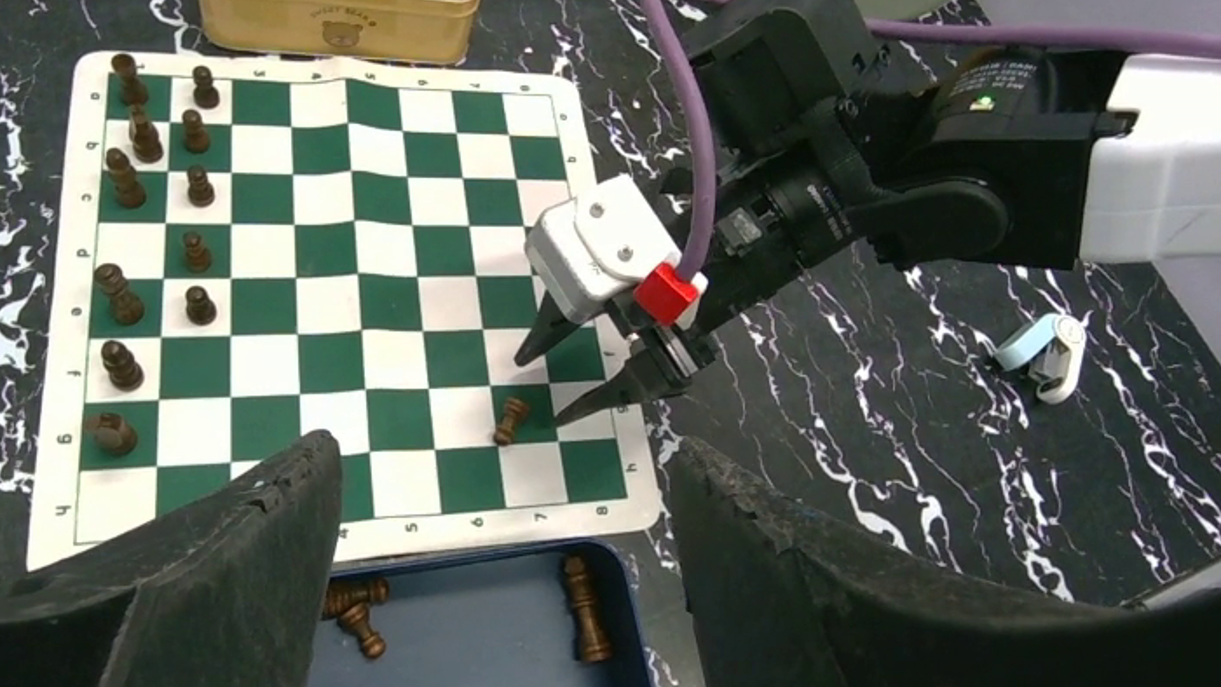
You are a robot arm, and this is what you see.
Query: Am I right that the small blue-white clip located at <1043, 346> is wider than 100 mm? Return a boolean.
Result: False
Query: Is the small brown pawn located at <356, 616> nearer to the camera than the board located at <391, 170>, or the other way round?
Result: small brown pawn
Query: please estimate depth for the small blue-white clip located at <1043, 346>
Use mm. Digits only.
Result: 539
